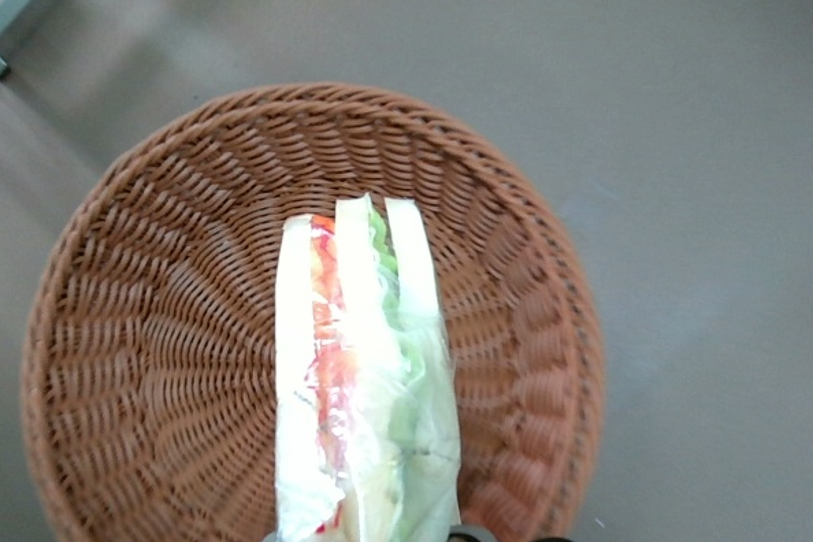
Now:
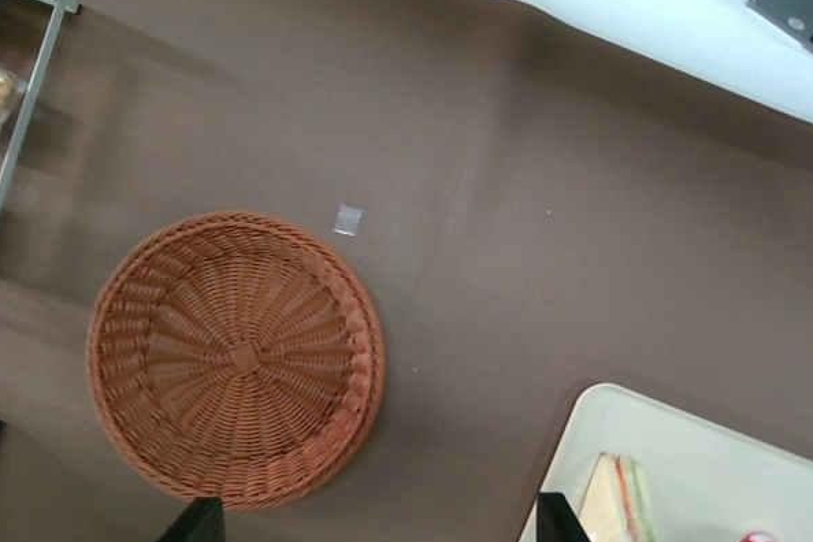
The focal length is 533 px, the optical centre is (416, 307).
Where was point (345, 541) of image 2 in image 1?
out of view
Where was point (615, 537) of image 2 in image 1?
out of view
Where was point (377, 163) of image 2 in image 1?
[679, 134]
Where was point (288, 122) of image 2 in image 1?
[552, 11]
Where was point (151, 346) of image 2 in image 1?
[171, 282]
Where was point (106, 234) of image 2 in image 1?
[188, 80]
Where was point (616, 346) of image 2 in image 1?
out of view
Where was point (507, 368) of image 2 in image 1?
out of view
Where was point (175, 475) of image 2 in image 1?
[100, 528]
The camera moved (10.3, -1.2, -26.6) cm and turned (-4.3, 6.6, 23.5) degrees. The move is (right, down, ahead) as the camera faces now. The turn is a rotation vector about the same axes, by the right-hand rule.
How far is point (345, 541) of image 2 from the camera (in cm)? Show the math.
Match in image 1: out of view, so can't triangulate
Estimated depth ≈ 58.1 cm
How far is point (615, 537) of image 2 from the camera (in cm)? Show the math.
Match in image 1: out of view, so can't triangulate
Estimated depth ≈ 52.2 cm
